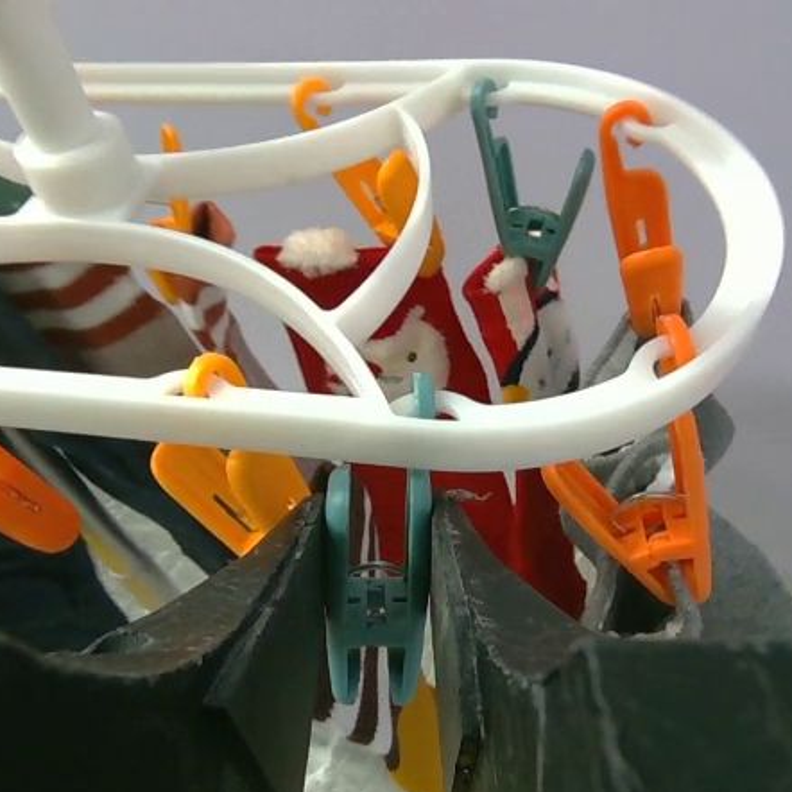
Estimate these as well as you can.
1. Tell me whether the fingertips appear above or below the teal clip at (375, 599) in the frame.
Above.
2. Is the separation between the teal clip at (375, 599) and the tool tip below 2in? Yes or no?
Yes.
